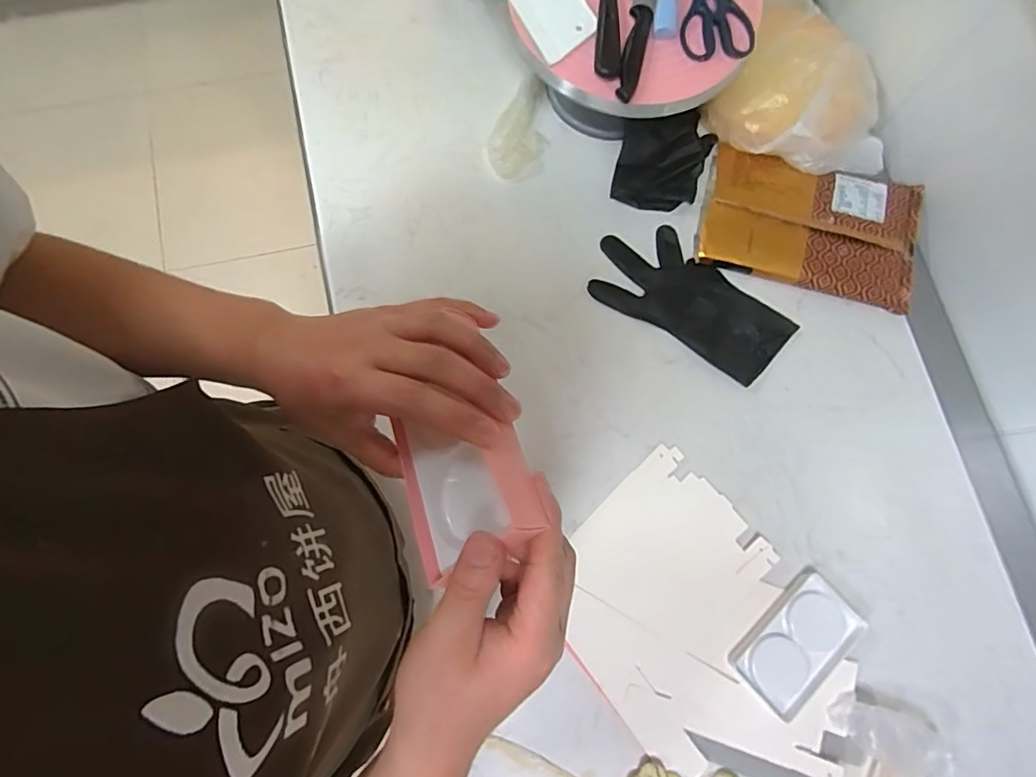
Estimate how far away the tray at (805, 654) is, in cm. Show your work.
Edge pixels: (840, 594), (754, 691)
True size ≈ 14.5 cm
Size in pixels = √((840 − 754)² + (691 − 594)²) = 130 px
Focal length ≈ 530 px
Distance = focal length × true size / size in pixels = 530 × 14.5 / 130 = 59.1 cm
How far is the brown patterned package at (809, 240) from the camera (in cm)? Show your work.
Edge pixels: (702, 207), (914, 251)
True size ≈ 28.0 cm
Size in pixels = √((914 − 702)² + (251 − 207)²) = 217 px
Distance = focal length × true size / size in pixels = 530 × 28.0 / 217 = 68.4 cm
